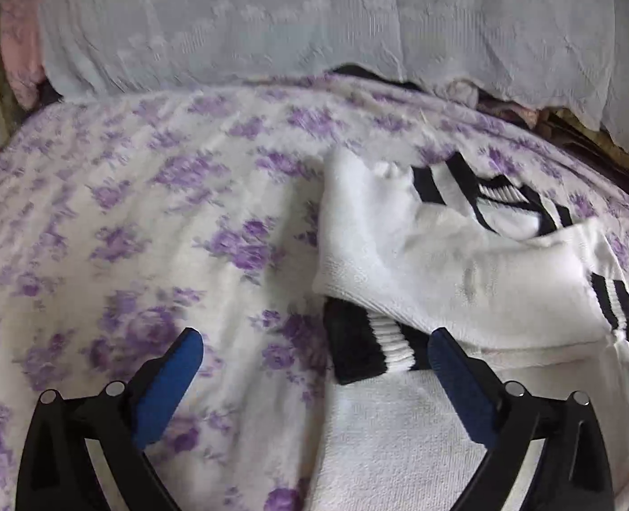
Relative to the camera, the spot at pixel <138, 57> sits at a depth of 40.5 cm.
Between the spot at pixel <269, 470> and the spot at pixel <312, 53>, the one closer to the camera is the spot at pixel <269, 470>.
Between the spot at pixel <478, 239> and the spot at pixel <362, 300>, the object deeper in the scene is the spot at pixel <478, 239>.
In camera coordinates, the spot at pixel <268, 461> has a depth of 9.8 cm.
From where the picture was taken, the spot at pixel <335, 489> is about 8.6 cm away.
